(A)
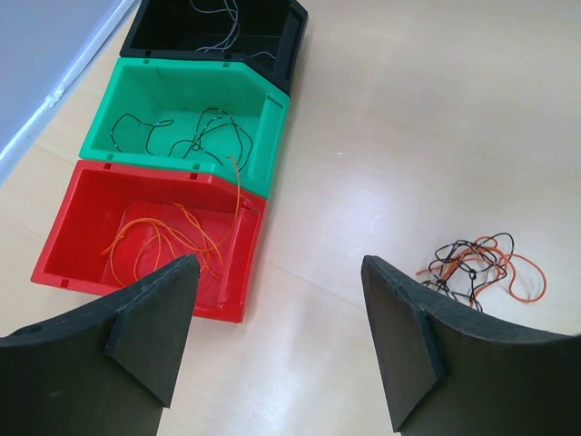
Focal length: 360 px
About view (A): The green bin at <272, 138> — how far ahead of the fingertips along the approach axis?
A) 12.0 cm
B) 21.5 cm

B

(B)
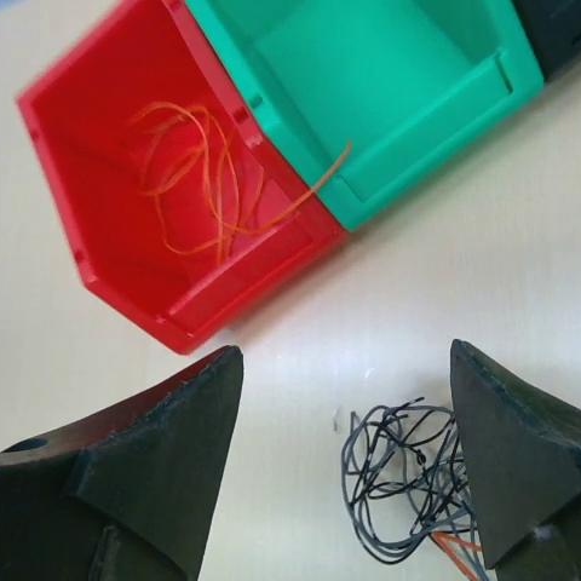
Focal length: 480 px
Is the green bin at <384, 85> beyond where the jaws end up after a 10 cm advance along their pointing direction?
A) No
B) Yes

B

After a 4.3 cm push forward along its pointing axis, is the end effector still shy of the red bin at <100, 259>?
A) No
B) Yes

B

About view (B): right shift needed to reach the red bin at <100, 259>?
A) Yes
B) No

B

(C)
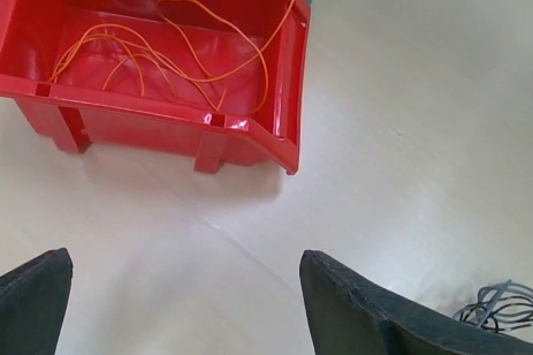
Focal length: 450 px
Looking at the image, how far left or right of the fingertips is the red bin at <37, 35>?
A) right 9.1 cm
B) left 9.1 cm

B

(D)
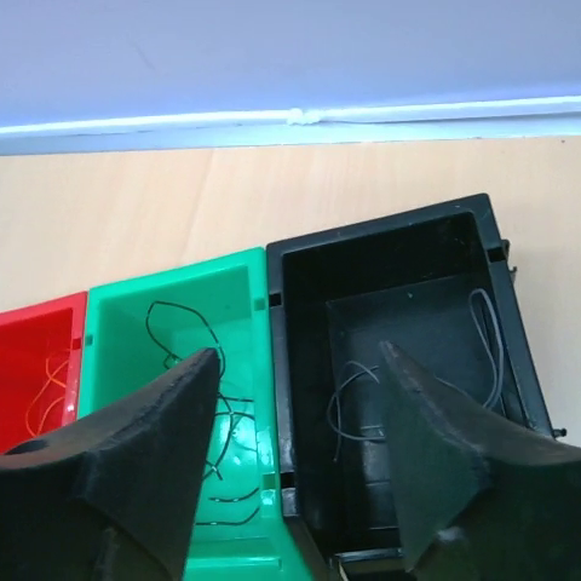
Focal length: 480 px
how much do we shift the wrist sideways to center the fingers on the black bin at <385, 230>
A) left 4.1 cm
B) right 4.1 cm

B

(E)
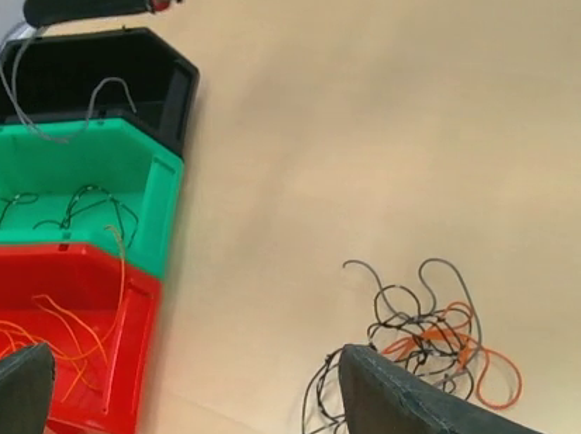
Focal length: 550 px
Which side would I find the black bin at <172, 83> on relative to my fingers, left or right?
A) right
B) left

B

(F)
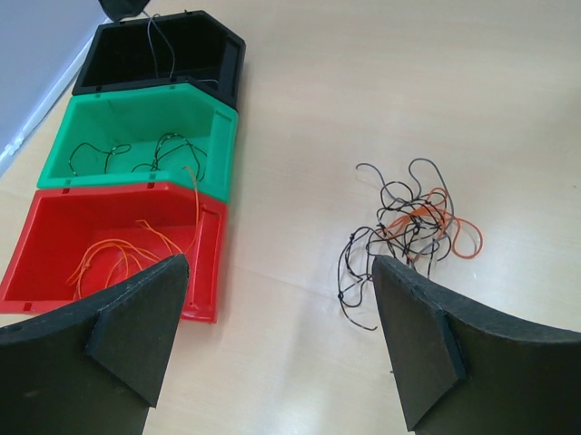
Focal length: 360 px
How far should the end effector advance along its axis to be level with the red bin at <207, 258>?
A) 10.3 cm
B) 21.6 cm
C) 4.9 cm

A

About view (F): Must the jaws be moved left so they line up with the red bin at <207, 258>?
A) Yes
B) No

A

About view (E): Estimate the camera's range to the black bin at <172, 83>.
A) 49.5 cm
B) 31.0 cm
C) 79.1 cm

A

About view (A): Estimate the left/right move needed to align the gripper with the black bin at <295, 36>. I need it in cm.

right 1.0 cm

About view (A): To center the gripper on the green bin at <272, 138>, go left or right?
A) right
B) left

B

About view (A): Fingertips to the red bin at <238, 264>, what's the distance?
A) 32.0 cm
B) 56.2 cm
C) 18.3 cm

C

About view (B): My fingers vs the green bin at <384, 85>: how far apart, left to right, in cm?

right 1.9 cm

